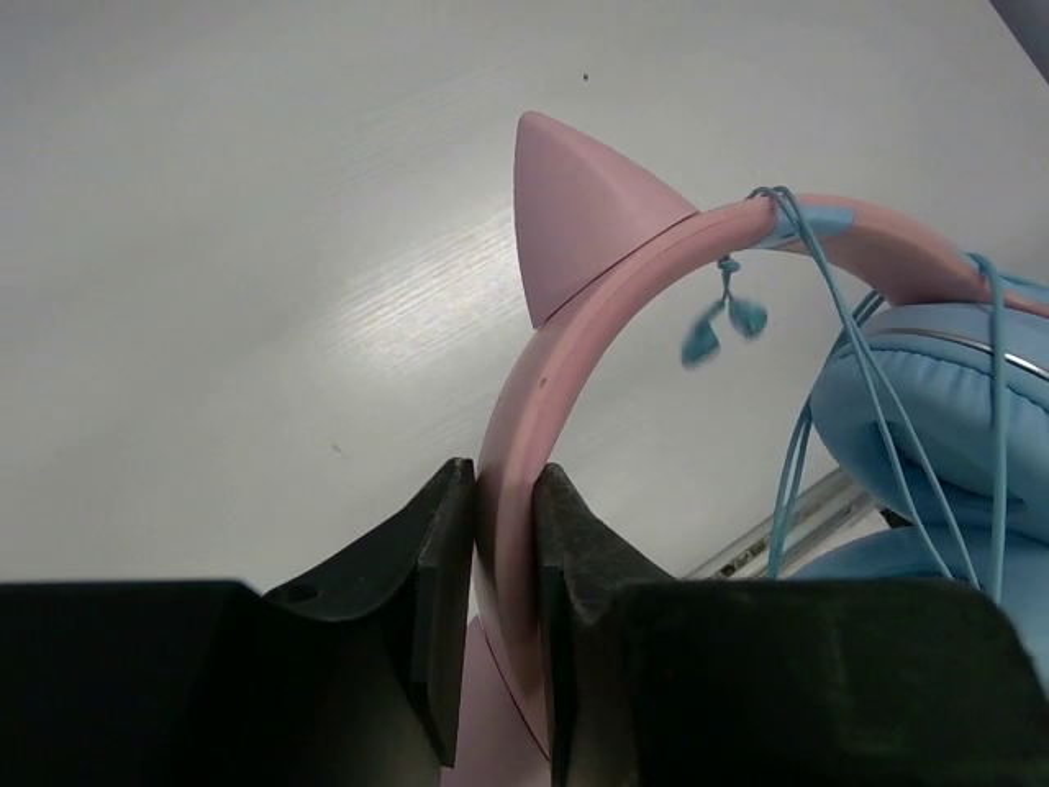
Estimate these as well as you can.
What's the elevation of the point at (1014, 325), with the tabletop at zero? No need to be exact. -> 0.28 m
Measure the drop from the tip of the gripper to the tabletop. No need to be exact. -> 0.26 m
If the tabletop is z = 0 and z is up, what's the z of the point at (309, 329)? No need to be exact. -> 0.00 m
